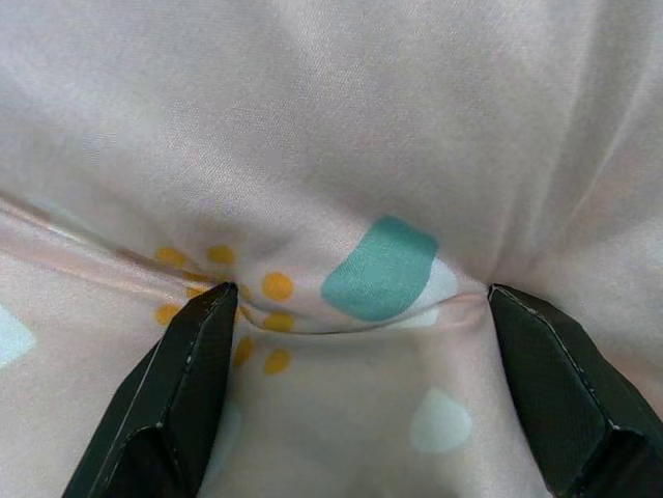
How much distance lies between point column 10, row 188 and point column 38, row 163, point to point, in centimetres?
=> 1.2 cm.
How much distance lies between point column 23, row 438 and point column 456, row 294, point to point, in centimetres?
=> 9.6 cm.
How much distance lies between point column 628, row 404 and point column 452, row 191, point to point, in centimetres?
=> 4.5 cm.
Can you tell how far point column 576, row 253 is from the camera, in centimetres?
=> 9.1 cm.
what depth is point column 23, row 438 at
I need it in centimetres.
=> 8.2 cm.
between point column 452, row 191 and point column 456, row 294 which is further from camera
=> Point column 456, row 294.
